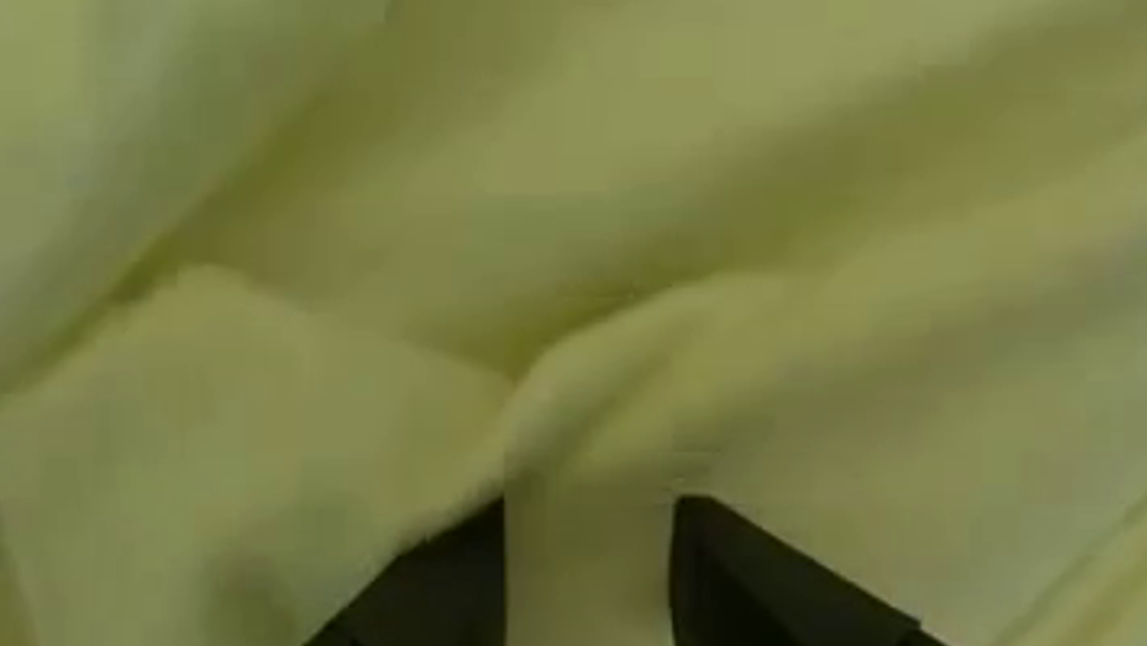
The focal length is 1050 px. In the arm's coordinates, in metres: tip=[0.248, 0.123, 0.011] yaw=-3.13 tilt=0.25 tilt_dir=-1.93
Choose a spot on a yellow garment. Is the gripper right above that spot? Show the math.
Yellow garment: at (583, 440)
Spot straight below the gripper: (580, 507)
Gap right in the image ≈ 0.000 m
Gap up in the image ≈ 0.008 m
Image right, in the arm's axes = (cos(yaw), sin(yaw)) = (cos(-3.13), sin(-3.13)) = (-1.000, -0.012)
Image up, in the arm's axes = (-sin(yaw), cos(yaw)) = (0.012, -1.000)
Move = gap right * image right + gap up * image up = 0.000 * (-1.000, -0.012) + 0.008 * (0.012, -1.000) = (0.000, -0.008) m
Target = tip + move = (0.248, 0.123) + (0.000, -0.008) = (0.248, 0.115) m
Distance to move = sqrt(0.000^2 + (-0.008)^2) = 0.008 m
Lined up (within 0.02 m)? 0.008 < 0.02, so yes
